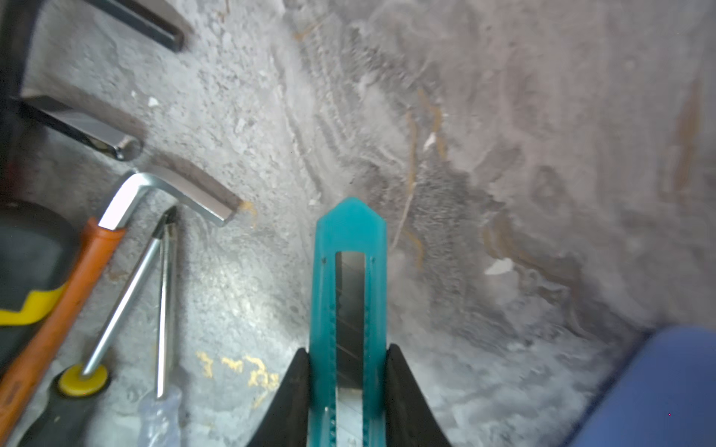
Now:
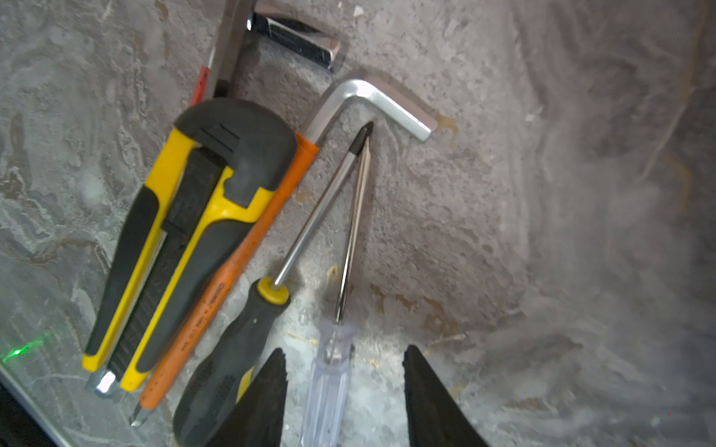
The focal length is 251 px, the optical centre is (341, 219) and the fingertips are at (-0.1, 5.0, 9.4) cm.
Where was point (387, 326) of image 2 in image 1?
[217, 388]
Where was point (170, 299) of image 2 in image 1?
out of view
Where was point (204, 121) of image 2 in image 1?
out of view
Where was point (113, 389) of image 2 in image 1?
out of view
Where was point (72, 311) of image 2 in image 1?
out of view
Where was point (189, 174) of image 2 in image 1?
out of view
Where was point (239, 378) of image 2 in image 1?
out of view
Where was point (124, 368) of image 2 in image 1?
out of view
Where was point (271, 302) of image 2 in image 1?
[76, 396]
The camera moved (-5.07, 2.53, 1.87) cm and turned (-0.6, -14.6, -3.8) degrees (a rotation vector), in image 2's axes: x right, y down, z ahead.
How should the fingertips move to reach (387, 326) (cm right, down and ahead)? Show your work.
Match in image 1: (217, 388)
Lens distortion: small
Without the rotation = (217, 388) rotated by (0.6, 14.6, 3.8) degrees = (280, 364)
Shift in x = 280 - 387 = -107 px
Pixels from centre = 280 - 341 = -61 px
Depth = (focal length * move right - pixels from centre * move ahead) / shift = (251 * (-5.07) - (-61) * 1.87) / (-107) = (-1272.57 - (-114.07)) / (-107) = -1158.5 / (-107) = 10.8 cm
Right of the camera: about 2.0 cm
Down from the camera: about 4.4 cm
From the fingertips = (right, down, depth) - fingertips = (2.0, 4.4, 10.8) - (-0.1, 5.0, 9.4) = (2.1, -0.6, 1.4) cm
Between the fingers? no
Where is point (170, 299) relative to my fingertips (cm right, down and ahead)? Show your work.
Match in image 1: out of view, so can't triangulate
Depth: about 10.1 cm
Right of the camera = (x - centre x) * depth / focal length = (170 - 341) * 10.1 / 251 = -6.9 cm
Down from the camera = (y - centre y) * depth / focal length = (299 - 219) * 10.1 / 251 = 3.2 cm
From the fingertips = (right, down, depth) - fingertips = (-6.9, 3.2, 10.1) - (-0.1, 5.0, 9.4) = (-6.8, -1.8, 0.7) cm
Between the fingers? no
